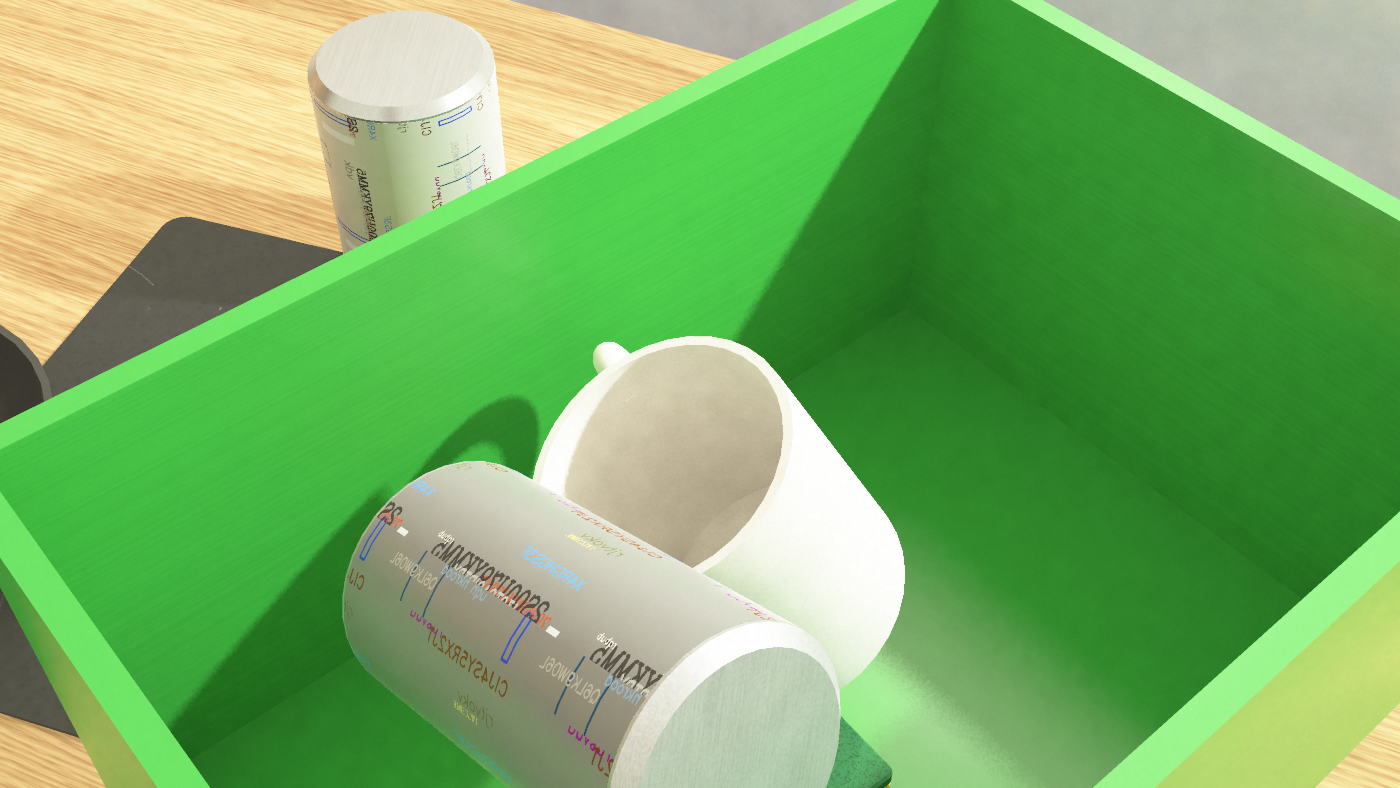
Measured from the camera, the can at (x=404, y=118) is 597mm away.
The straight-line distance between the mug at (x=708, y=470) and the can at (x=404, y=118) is 193mm.
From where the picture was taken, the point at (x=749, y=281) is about 586mm away.
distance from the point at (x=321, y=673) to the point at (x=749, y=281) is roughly 210mm
